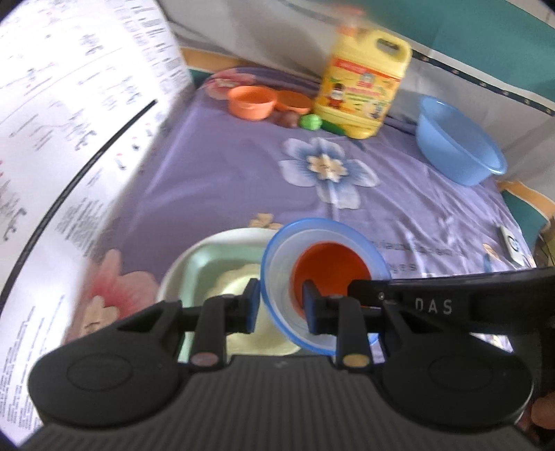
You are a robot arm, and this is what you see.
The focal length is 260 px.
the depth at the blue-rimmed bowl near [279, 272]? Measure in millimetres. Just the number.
164
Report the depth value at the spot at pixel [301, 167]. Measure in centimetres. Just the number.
39.6
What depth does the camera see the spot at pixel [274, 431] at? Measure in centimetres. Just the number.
3.8
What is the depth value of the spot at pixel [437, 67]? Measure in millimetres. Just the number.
473
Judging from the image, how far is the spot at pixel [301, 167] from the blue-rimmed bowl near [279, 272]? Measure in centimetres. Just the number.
26.3
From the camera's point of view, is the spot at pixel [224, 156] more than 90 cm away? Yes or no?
no
